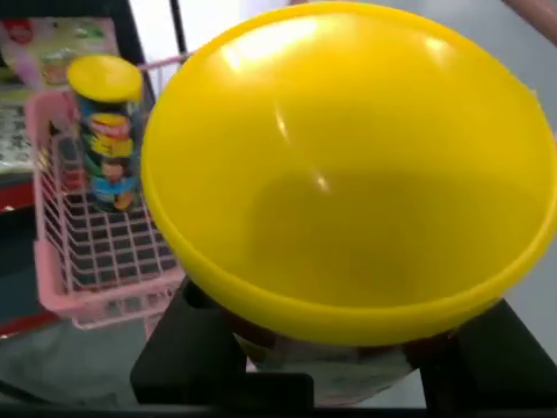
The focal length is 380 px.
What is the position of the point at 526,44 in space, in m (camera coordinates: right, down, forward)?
(1.322, -0.878, 1.975)

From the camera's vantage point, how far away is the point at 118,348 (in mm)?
968

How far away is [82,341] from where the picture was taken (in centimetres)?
97.0

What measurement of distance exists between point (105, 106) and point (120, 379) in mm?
798

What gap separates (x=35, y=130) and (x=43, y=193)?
8.5 cm

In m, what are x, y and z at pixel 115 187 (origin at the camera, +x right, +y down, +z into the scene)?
(-0.202, -0.026, 0.480)

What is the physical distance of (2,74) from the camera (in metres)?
0.748

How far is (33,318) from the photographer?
3.057 feet

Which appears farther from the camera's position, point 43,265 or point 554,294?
point 554,294

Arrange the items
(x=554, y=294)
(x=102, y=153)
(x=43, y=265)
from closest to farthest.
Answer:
1. (x=43, y=265)
2. (x=102, y=153)
3. (x=554, y=294)

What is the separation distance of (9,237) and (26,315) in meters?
0.209

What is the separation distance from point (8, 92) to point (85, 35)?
0.243 m

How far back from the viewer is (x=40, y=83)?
62.0 centimetres

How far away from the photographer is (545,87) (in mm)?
1802

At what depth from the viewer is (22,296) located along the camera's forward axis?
924 mm

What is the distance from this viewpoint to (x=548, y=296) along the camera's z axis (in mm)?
1202

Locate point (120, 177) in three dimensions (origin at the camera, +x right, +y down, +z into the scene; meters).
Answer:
(-0.191, -0.038, 0.467)

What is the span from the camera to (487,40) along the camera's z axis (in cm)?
196.3

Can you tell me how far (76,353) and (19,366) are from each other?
12.5 centimetres

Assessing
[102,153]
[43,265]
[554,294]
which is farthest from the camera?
[554,294]

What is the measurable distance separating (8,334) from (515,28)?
260.0cm

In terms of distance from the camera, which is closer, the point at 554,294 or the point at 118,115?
the point at 118,115
